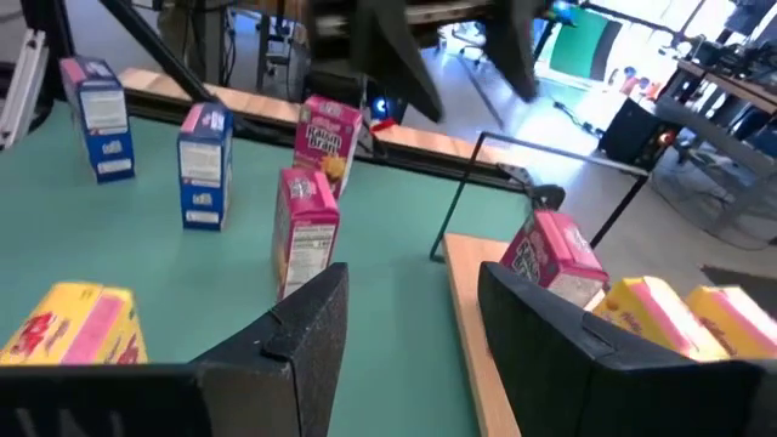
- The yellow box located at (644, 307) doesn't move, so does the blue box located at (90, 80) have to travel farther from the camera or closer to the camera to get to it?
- closer
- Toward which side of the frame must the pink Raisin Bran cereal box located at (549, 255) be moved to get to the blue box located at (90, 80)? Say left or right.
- left
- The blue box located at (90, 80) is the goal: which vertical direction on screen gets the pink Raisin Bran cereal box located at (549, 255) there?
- up
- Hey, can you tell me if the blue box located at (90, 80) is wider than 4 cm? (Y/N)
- Y
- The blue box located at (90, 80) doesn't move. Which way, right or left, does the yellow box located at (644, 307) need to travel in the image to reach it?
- left
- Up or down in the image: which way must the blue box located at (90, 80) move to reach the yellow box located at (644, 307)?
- down
